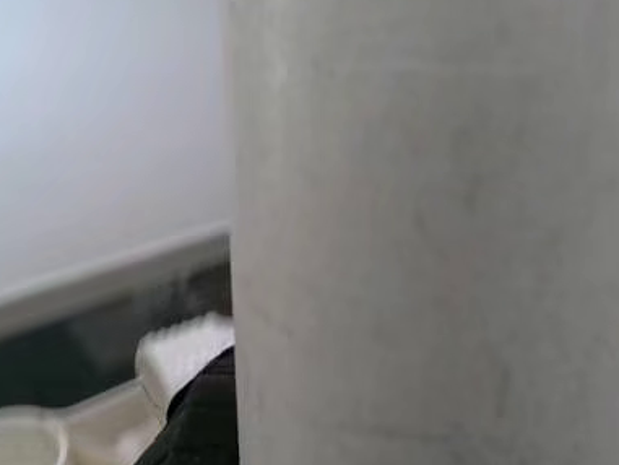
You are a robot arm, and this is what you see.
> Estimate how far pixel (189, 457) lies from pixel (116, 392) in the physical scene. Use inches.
12.9 inches
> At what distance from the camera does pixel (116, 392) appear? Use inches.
14.6 inches
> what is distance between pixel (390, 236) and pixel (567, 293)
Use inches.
0.6 inches
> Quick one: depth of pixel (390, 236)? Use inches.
2.0 inches
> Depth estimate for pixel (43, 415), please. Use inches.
14.5 inches
